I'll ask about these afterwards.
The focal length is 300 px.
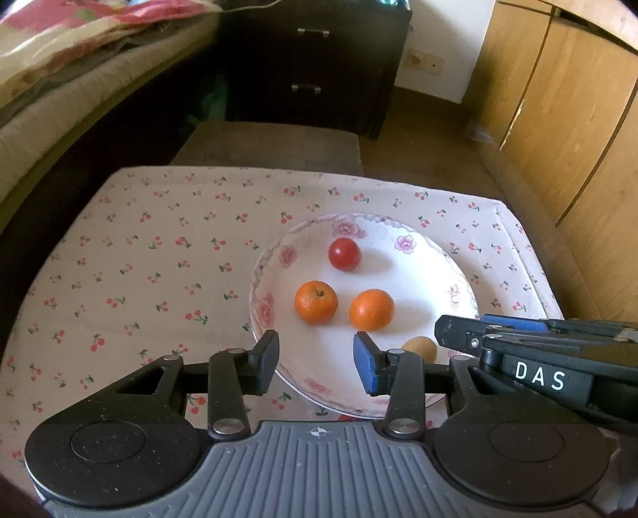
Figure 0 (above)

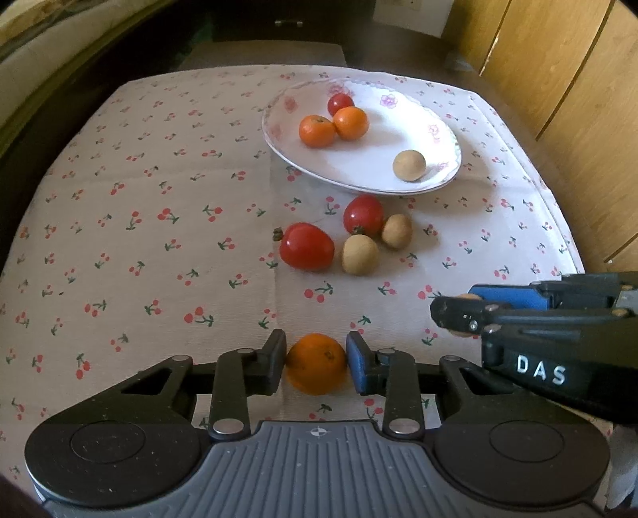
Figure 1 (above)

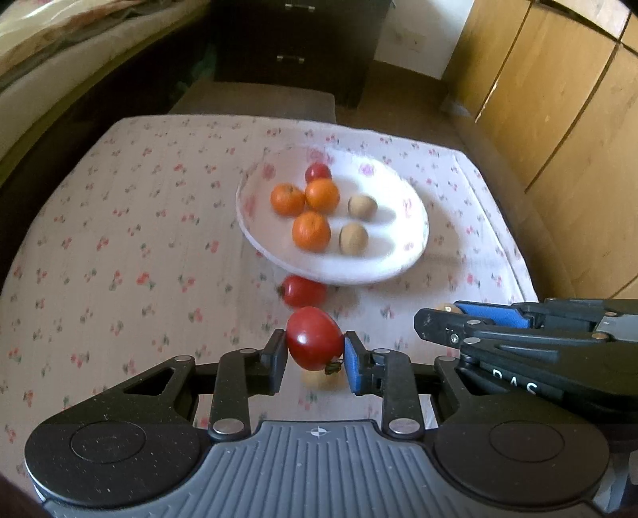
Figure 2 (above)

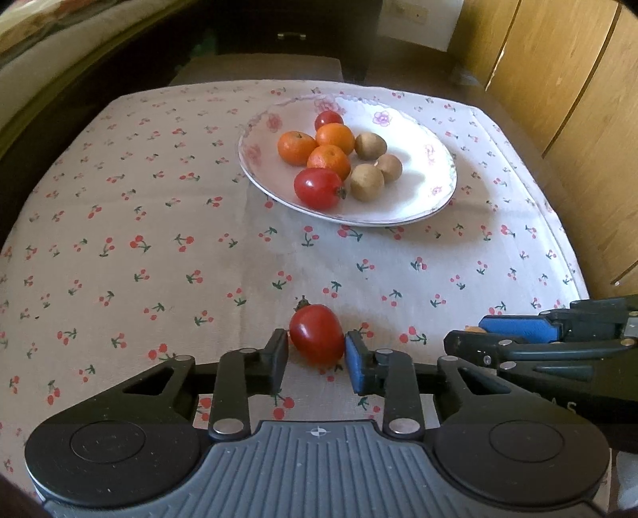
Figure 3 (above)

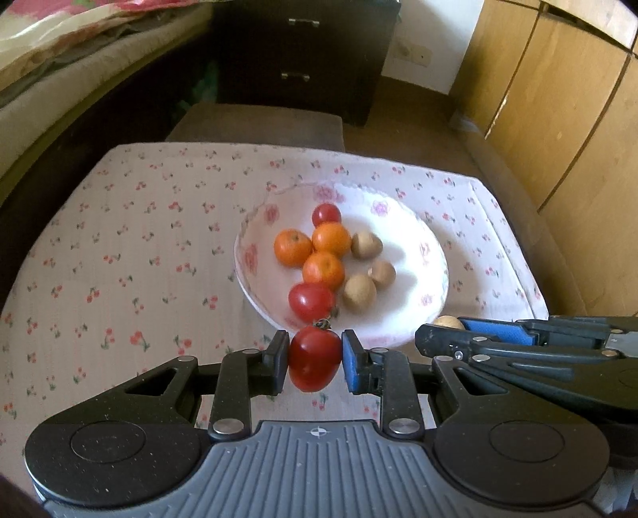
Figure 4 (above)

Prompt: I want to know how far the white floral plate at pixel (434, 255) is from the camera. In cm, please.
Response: 26.2

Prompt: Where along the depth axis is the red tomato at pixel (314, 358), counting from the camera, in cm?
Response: 14.2

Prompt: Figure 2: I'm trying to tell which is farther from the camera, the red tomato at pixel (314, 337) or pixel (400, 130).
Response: pixel (400, 130)

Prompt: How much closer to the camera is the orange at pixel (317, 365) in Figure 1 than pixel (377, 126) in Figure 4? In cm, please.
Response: 89.0

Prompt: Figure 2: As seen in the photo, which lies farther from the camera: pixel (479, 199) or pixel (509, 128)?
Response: pixel (509, 128)

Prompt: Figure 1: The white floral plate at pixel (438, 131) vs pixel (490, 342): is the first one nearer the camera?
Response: Nope

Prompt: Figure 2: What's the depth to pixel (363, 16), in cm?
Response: 68.4

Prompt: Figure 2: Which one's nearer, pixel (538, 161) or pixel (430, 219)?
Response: pixel (430, 219)

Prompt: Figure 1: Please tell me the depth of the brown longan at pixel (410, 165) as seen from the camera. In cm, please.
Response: 22.6

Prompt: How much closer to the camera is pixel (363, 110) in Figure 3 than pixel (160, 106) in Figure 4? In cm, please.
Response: 23.2

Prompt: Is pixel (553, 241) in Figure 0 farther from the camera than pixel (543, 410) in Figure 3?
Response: Yep

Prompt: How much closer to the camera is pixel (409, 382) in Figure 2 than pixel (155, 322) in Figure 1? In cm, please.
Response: 8.9

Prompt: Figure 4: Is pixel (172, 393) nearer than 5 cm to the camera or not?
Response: Nope

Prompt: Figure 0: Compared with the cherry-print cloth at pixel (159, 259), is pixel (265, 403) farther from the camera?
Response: Nope

